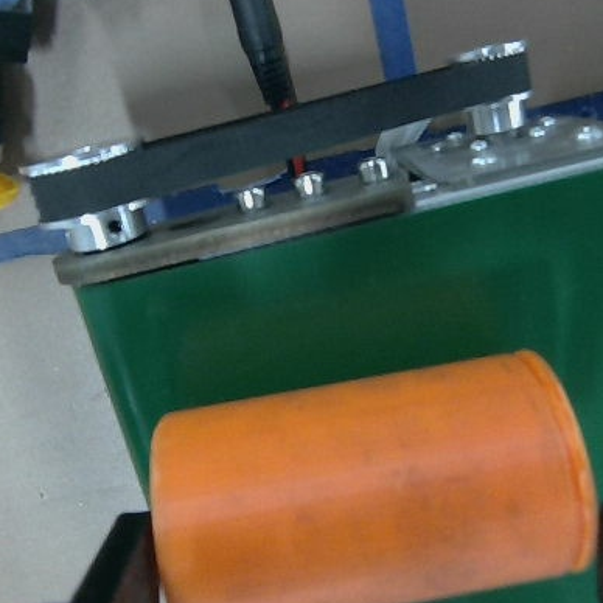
In the wrist camera view, aligning the jaws with the labelled orange cylinder takes a move of 0.2 cm to the left and 1.6 cm up.
From the viewpoint of this photo, the labelled orange cylinder is 13.7 cm away.
